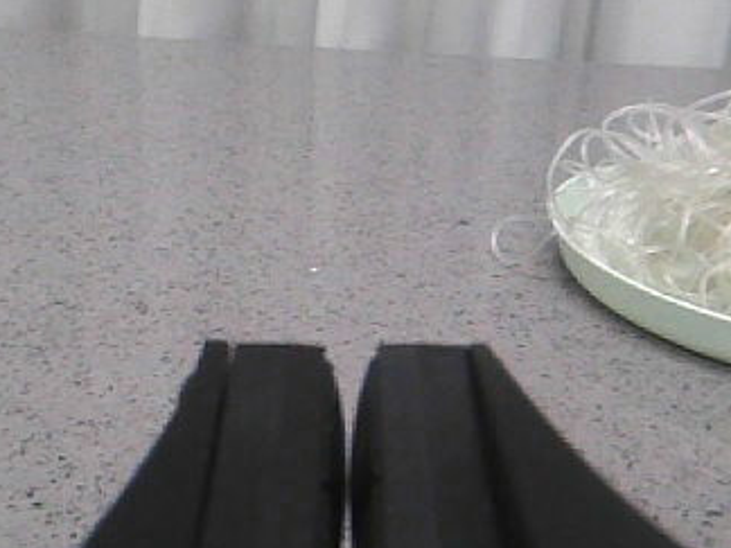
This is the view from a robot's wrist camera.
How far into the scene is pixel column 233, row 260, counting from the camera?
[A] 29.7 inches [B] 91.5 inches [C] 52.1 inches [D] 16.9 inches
D
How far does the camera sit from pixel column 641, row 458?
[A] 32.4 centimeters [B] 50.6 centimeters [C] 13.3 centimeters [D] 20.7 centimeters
A
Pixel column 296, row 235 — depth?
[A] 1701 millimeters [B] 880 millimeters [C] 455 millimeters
C
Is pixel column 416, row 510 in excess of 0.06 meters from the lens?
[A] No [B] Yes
B
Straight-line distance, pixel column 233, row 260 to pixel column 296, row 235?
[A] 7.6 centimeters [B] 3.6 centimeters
B
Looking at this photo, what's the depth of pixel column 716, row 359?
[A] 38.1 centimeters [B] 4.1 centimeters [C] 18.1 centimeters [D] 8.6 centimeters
A
